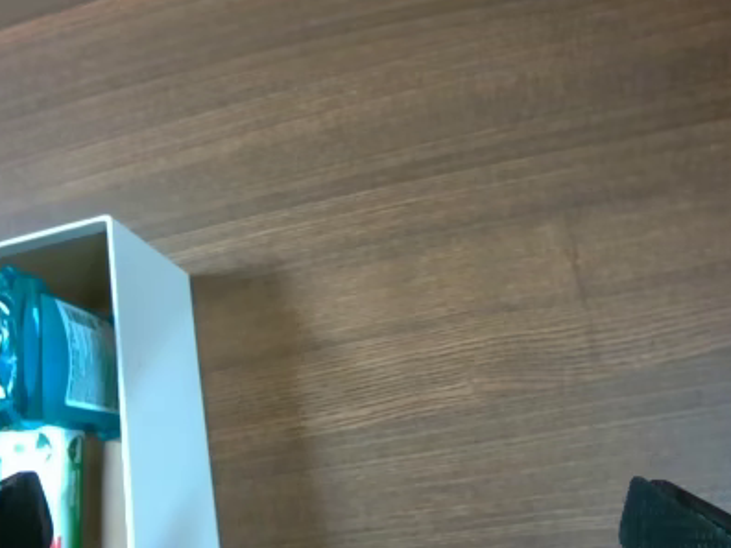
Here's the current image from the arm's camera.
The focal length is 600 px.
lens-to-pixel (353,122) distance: 16.7 in.
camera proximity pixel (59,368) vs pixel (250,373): Pixel (59,368).
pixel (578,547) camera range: 12.7 in.
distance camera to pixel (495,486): 13.3 in.
